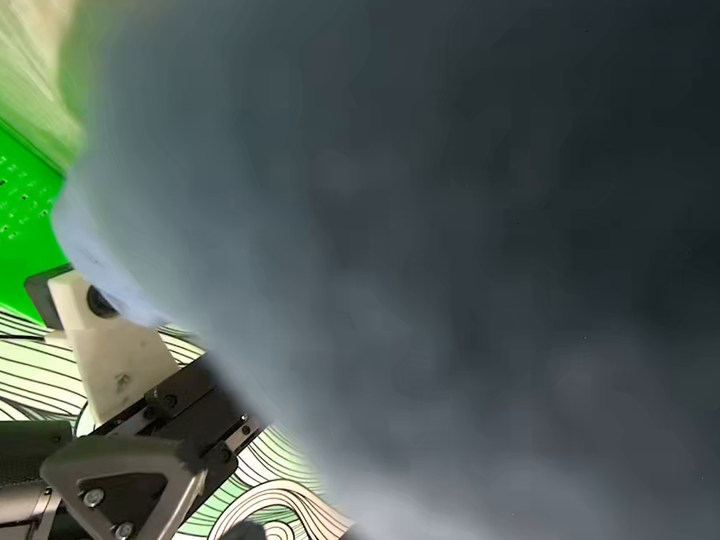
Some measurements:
Estimate the true distance between pixel <12, 486> and pixel <128, 512>.
A. 0.222 metres B. 0.108 metres C. 0.155 metres D. 0.076 metres
=> B. 0.108 metres
Estimate depth: pixel <12, 486>.
A. 0.448 metres B. 0.645 metres C. 0.311 metres D. 0.929 metres
=> C. 0.311 metres
Distance of pixel <250, 477> from the lens?
A. 1.595 metres B. 0.368 metres C. 0.766 metres
=> C. 0.766 metres
pixel <128, 512> or pixel <63, 328> nearer to camera
A. pixel <128, 512> B. pixel <63, 328>
=> A. pixel <128, 512>
How far away does pixel <260, 490> sit from the point where this was shot?
A. 0.775 metres B. 0.441 metres
=> A. 0.775 metres
